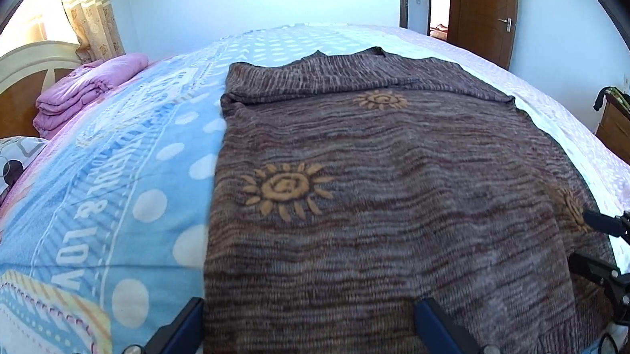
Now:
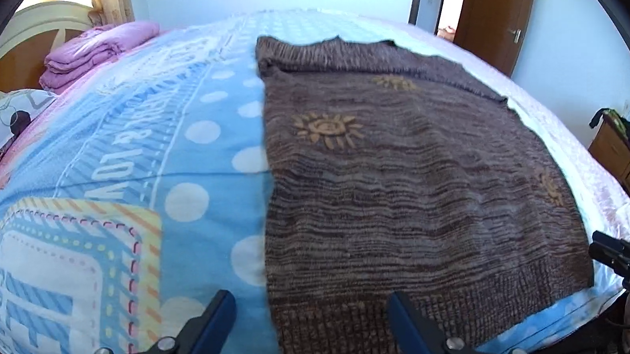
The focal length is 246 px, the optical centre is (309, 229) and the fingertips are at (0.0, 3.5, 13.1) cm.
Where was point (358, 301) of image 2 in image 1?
out of view
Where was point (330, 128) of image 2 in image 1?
[288, 188]
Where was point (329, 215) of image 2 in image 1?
[279, 325]
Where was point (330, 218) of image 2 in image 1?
[280, 329]
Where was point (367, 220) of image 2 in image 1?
[330, 328]
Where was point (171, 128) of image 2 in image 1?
[123, 198]
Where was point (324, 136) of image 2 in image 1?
[278, 203]
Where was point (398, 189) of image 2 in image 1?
[377, 274]
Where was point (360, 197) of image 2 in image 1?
[323, 295]
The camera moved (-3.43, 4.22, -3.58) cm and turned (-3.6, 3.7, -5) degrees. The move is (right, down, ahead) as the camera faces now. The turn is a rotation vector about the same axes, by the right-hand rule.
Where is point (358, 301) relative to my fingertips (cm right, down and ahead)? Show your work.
Same point in image 1: out of view, so can't triangulate
Estimated depth ≈ 11.6 cm
Right of the camera = (x − centre x) × depth / focal length = (358 − 309) × 11.6 / 246 = 2.3 cm
Down from the camera = (y − centre y) × depth / focal length = (301 − 229) × 11.6 / 246 = 3.4 cm
From the fingertips = (right, down, depth) − fingertips = (2.3, 3.4, 11.6) − (0.0, 3.5, 13.1) = (2.3, -0.1, -1.5) cm
Would the fingertips close on that exact spot? maybe
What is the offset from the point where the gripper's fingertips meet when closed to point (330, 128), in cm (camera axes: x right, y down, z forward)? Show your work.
Same point in image 1: (288, 188)
Lens distortion: small
Without the rotation = (288, 188) rotated by (3.6, -3.7, 5) degrees = (276, 169)
Shift in x = 276 − 330 = -54 px
Pixels from centre = 276 − 309 = -33 px
Depth = (focal length × move right − pixels from centre × move ahead) / shift = (246 × (-3.43) − (-33) × (-3.58)) / (-54) = (-843.78 − 118.14) / (-54) = -961.92 / (-54) = 17.8 cm
Right of the camera ≈ 1.6 cm
Down from the camera ≈ -7.8 cm
From the fingertips = (right, down, depth) − fingertips = (1.6, -7.8, 17.8) − (0.0, 3.5, 13.1) = (1.6, -11.3, 4.7) cm
Would the fingertips close on that exact spot? no
